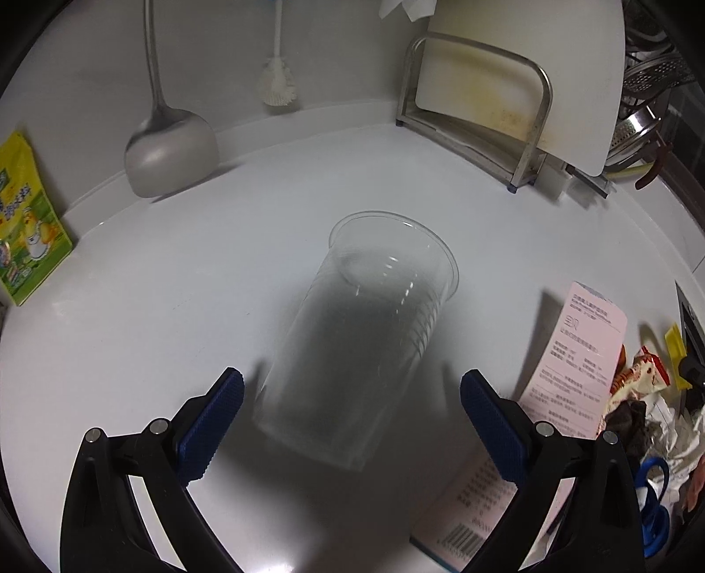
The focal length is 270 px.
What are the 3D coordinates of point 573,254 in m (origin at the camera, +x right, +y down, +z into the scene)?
(0.242, -0.044, 0.220)

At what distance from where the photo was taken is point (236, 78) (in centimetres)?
20.3

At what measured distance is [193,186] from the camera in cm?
23.8

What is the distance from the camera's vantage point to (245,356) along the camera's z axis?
0.139 m

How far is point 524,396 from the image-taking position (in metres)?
0.122

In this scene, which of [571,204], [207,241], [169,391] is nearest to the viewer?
[169,391]

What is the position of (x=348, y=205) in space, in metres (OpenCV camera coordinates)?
(-0.003, -0.077, 0.224)

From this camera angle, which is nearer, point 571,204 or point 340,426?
point 340,426

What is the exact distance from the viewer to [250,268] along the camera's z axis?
176 mm

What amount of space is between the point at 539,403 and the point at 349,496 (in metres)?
0.112

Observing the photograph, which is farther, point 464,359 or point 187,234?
point 187,234

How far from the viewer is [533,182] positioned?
29.9 centimetres

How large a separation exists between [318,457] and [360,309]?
0.290 ft

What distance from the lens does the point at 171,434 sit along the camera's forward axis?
0.060 m

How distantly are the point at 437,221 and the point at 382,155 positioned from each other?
0.130 m

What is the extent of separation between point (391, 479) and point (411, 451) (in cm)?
1.8

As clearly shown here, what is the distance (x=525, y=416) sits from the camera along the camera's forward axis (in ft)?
0.233

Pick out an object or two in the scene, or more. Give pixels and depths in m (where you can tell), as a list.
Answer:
- clear plastic cup (361, 339)
- pink paper leaflet (568, 379): 0.115 m
- yellow-green pouch (26, 229)
- brush (278, 83): 0.229 m
- metal rack (516, 93): 0.199 m
- ladle (168, 149): 0.168 m
